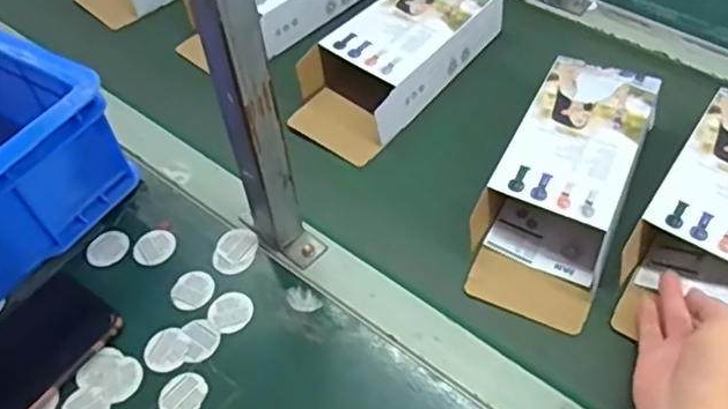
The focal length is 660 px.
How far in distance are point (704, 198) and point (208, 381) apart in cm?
39.5

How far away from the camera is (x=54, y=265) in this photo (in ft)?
1.82

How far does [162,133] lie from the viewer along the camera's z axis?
62.3cm

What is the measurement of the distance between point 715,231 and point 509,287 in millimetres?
157

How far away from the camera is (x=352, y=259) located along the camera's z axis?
54.0 centimetres

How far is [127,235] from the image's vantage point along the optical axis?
1.870ft

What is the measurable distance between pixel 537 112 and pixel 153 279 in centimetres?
35.1

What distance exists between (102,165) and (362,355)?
0.897ft

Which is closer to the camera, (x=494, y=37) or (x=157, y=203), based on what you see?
(x=157, y=203)

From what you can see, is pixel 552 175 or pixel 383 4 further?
pixel 383 4

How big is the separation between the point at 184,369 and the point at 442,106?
0.34 m

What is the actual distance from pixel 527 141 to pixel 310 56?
23.0 centimetres

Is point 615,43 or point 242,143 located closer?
point 242,143

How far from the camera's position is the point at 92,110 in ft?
1.69

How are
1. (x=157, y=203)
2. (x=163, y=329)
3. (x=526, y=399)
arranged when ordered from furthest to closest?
(x=157, y=203)
(x=163, y=329)
(x=526, y=399)

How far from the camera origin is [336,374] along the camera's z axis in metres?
0.48

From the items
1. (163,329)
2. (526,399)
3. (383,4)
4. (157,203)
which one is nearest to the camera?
(526,399)

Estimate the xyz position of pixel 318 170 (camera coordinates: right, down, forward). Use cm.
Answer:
(-4.0, -3.1, 60.2)

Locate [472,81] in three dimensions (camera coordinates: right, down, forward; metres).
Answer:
(0.113, -0.128, 0.678)

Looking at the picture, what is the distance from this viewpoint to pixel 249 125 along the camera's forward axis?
1.470 feet

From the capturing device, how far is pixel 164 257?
560mm

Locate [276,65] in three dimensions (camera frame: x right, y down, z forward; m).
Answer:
(-0.096, -0.154, 0.730)

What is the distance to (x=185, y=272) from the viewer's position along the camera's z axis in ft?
1.79
